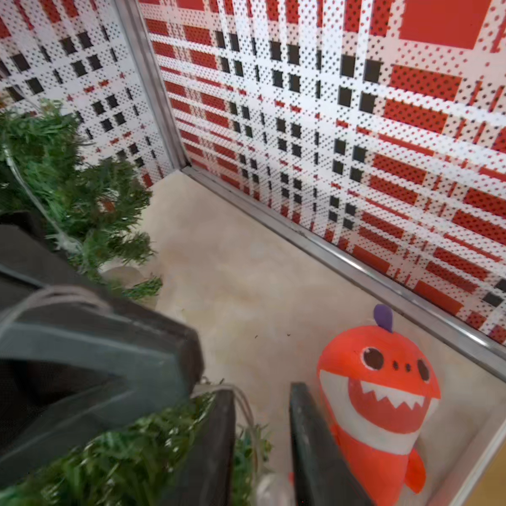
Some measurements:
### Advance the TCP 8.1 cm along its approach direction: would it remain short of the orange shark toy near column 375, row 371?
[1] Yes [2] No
[1] Yes

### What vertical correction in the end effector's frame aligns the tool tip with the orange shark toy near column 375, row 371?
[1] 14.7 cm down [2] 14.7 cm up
[1] 14.7 cm down

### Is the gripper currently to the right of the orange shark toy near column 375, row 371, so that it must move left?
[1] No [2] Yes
[1] No

